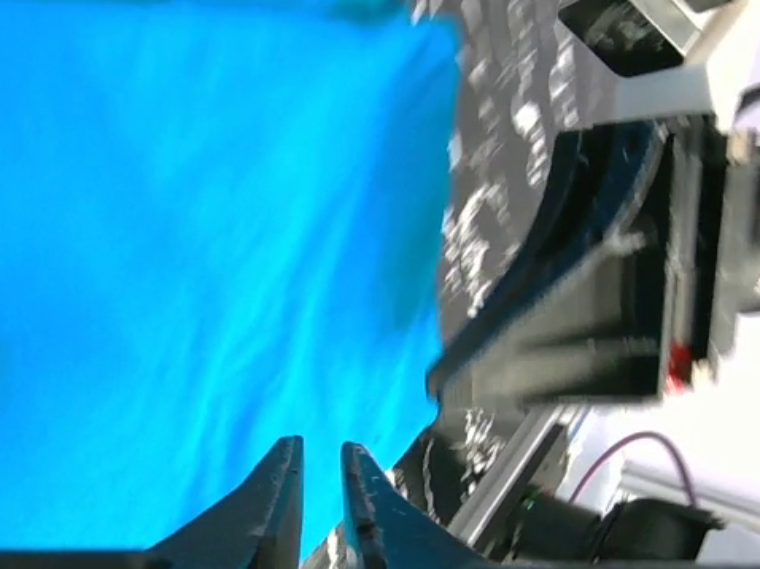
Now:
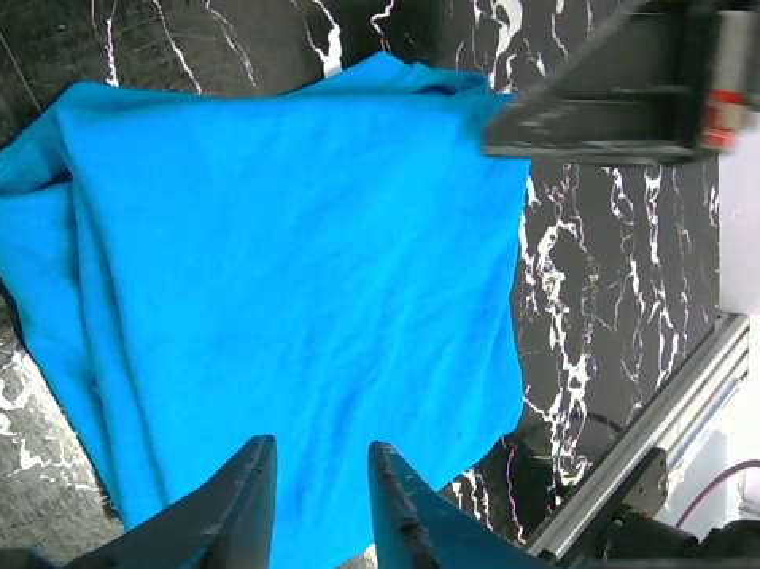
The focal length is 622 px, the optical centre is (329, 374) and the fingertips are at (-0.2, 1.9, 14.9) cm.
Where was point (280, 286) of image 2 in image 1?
[157, 273]
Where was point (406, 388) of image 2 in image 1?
[315, 393]
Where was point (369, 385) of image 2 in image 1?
[271, 395]
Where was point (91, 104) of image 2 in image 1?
out of view
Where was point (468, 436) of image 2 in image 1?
[386, 437]
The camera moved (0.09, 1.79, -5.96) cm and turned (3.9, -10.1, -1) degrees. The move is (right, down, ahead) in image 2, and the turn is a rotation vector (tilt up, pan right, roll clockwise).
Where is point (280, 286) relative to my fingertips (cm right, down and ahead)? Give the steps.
Match in image 1: (157, 273)
Lens distortion: small
Corrected for the turn = (157, 273) rotated by (-3.9, 10.1, 1) degrees = (273, 317)
Parallax in y = 317 - 286 = 31 px
Pixels from centre = 317 - 374 = -57 px
Depth = (focal length · move down - pixels from centre · move ahead) / parallax = (622 · 1.79 - (-57) · (-5.96)) / 31 = (1113.38 - 339.72) / 31 = 773.66 / 31 = 25.0 cm
Right of the camera = (x - centre x) · depth / focal length = (280 - 329) · 25.0 / 622 = -2.0 cm
Down from the camera = (y - centre y) · depth / focal length = (286 - 374) · 25.0 / 622 = -3.5 cm
Offset = (right, down, depth) - fingertips = (-2.0, -3.5, 25.0) - (-0.2, 1.9, 14.9) = (-1.8, -5.4, 10.1) cm
Would the fingertips close on that exact spot? no
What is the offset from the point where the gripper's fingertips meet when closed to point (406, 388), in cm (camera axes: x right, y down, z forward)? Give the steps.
Match in image 1: (315, 393)
Lens distortion: small
Corrected for the turn = (315, 393) rotated by (-3.9, 10.1, 1) degrees = (425, 437)
Parallax in y = 437 - 388 = 49 px
Pixels from centre = 437 - 374 = 63 px
Depth = (focal length · move down - pixels from centre · move ahead) / parallax = (622 · 1.79 - 63 · (-5.96)) / 49 = (1113.38 - (-375.48)) / 49 = 1488.86 / 49 = 30.4 cm
Right of the camera = (x - centre x) · depth / focal length = (406 - 329) · 30.4 / 622 = 3.8 cm
Down from the camera = (y - centre y) · depth / focal length = (388 - 374) · 30.4 / 622 = 0.7 cm
Offset = (right, down, depth) - fingertips = (3.8, 0.7, 30.4) - (-0.2, 1.9, 14.9) = (4.0, -1.2, 15.5) cm
Would the fingertips close on that exact spot? no
